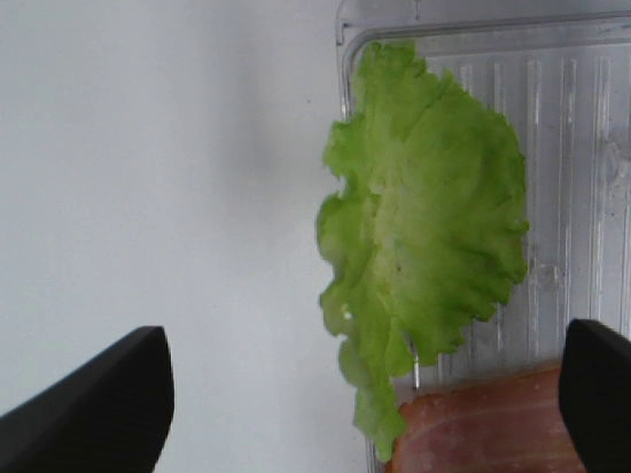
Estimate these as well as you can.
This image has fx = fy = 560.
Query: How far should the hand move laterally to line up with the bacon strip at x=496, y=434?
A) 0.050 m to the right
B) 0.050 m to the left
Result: A
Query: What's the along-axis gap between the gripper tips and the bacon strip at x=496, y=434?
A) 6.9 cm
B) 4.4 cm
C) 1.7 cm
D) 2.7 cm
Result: A
